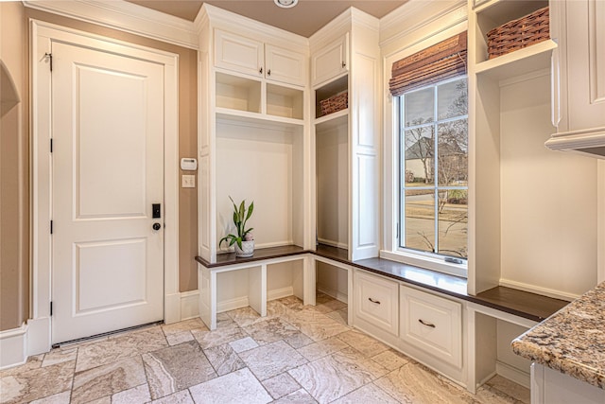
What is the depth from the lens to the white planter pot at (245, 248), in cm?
276.6
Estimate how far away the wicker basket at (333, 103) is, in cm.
287.5
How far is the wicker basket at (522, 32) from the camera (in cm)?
161.3
